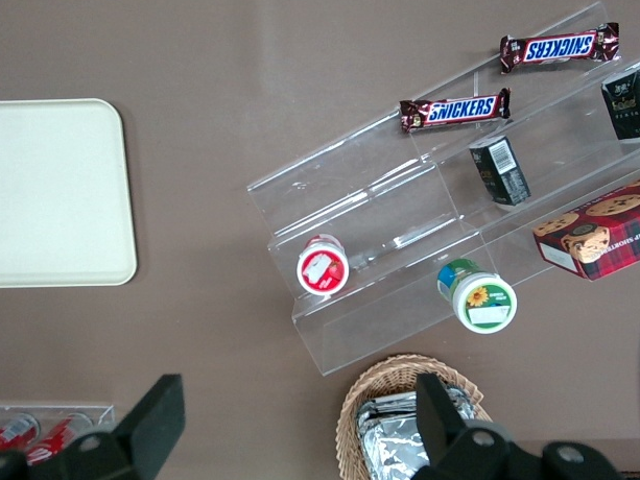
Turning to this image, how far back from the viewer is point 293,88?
0.53 metres

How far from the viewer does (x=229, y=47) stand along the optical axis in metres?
0.53

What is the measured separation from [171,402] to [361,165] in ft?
1.48

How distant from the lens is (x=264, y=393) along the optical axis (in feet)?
2.03

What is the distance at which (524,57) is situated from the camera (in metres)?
0.49

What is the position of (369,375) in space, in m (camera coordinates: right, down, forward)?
(0.068, 0.188, 0.576)

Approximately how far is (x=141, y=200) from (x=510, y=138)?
0.49 metres

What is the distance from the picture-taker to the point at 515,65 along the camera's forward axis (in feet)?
1.62

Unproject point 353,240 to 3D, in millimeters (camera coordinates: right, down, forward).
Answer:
(46, 1, 567)

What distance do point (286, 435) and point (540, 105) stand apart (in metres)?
0.58

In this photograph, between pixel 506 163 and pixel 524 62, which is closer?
pixel 506 163

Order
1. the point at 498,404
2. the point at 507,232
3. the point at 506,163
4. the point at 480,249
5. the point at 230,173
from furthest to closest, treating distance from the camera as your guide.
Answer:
the point at 498,404, the point at 230,173, the point at 507,232, the point at 480,249, the point at 506,163

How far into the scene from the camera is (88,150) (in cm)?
56.2

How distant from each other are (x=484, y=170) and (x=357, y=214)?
0.572 feet

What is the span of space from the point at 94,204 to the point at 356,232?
1.178 feet

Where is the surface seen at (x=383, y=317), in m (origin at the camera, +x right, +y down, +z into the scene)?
(0.079, 0.096, 0.509)

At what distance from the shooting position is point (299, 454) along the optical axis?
2.073 ft

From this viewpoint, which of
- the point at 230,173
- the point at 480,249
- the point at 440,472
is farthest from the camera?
the point at 230,173

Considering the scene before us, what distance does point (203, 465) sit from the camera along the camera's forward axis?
64.4 cm

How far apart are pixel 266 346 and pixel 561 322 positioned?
418 millimetres

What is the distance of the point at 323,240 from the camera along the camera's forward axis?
43.8 centimetres

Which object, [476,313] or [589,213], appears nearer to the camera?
[476,313]

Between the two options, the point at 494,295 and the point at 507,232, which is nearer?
the point at 494,295
